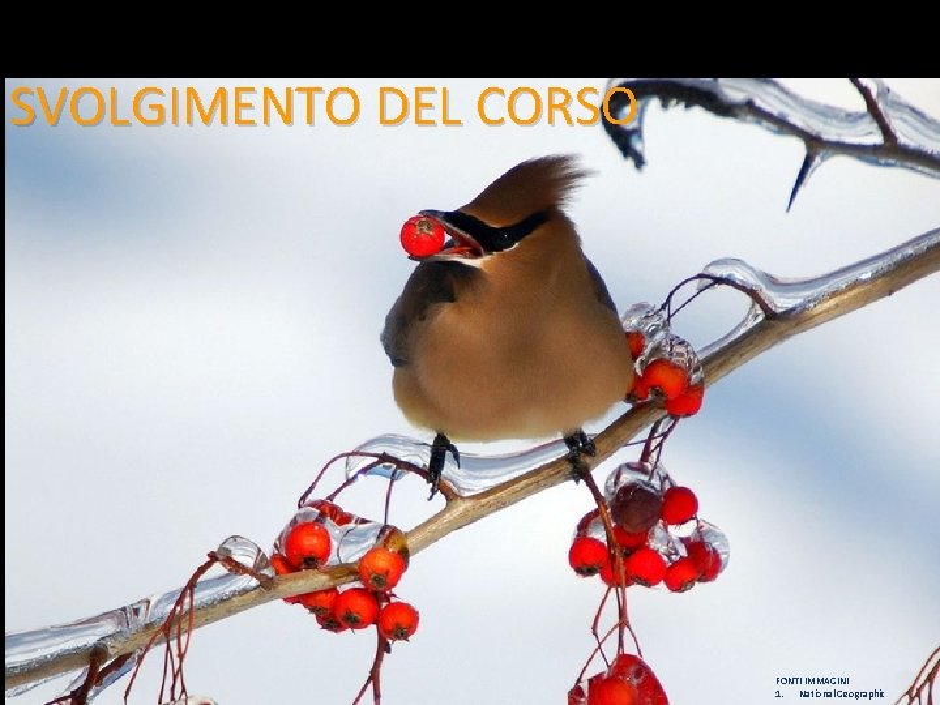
closer one? the bird @ (508, 323) / the berry cluster @ (648, 534)
Reply in plain English.
Answer:
Looking at the bird @ (508, 323) and the berry cluster @ (648, 534), the camera sits closer to the berry cluster.
How wide must the gripper open to fit around the berry cluster @ (648, 534)? Reply in plain English.
Answer:
To grasp the berry cluster @ (648, 534), the gripper must open about 4.0 centimeters.
To grasp the bird @ (508, 323), what opening width is needed? Reply in plain English.
Answer:
The bird @ (508, 323) has a width of 7.3 centimeters.
